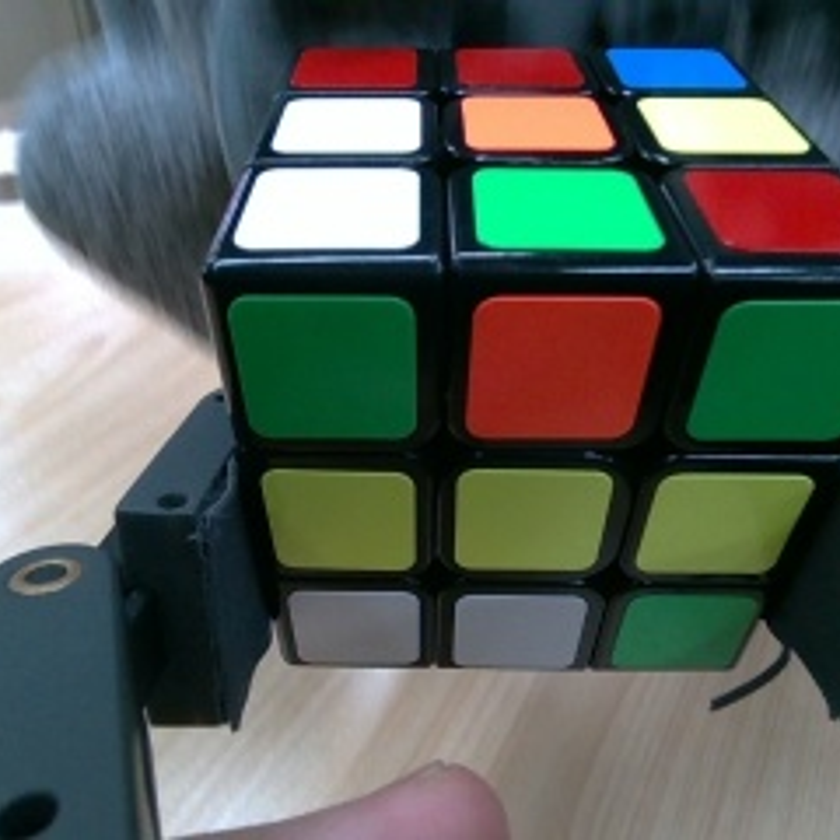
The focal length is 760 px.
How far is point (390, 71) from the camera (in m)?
0.090
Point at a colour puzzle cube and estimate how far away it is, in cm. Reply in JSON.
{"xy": [568, 292], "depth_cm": 6.6}
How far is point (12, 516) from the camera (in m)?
0.226
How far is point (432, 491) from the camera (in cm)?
8.2
